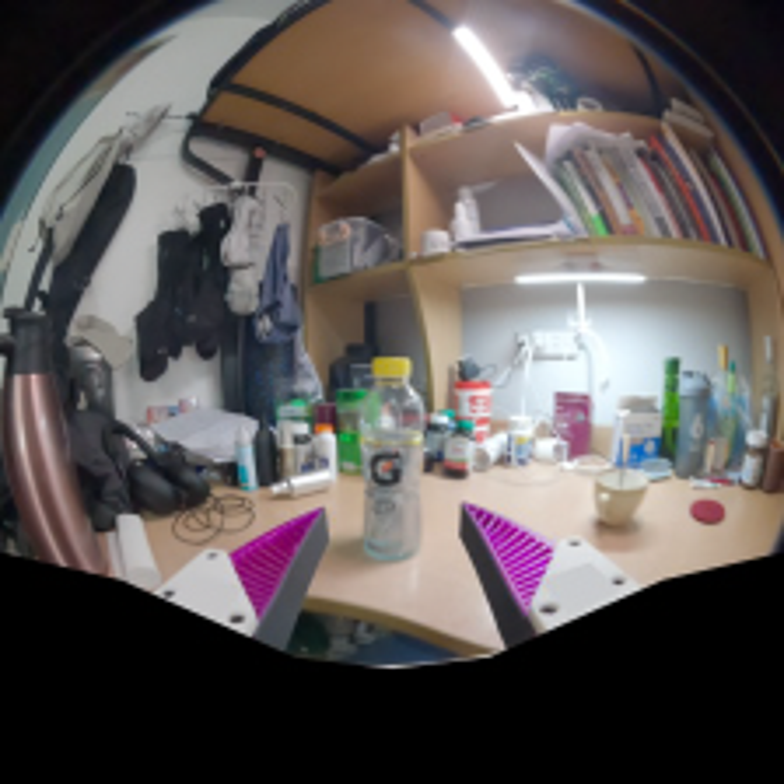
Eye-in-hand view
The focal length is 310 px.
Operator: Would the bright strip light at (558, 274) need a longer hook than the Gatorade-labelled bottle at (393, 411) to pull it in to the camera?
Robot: yes
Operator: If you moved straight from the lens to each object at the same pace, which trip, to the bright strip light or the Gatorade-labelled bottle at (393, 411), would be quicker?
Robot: the Gatorade-labelled bottle
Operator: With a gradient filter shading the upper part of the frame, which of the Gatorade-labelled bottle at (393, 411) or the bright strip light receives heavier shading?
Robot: the bright strip light
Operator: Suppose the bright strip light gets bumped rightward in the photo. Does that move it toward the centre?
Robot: no
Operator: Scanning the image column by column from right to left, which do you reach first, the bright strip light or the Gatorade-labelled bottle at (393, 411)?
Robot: the bright strip light
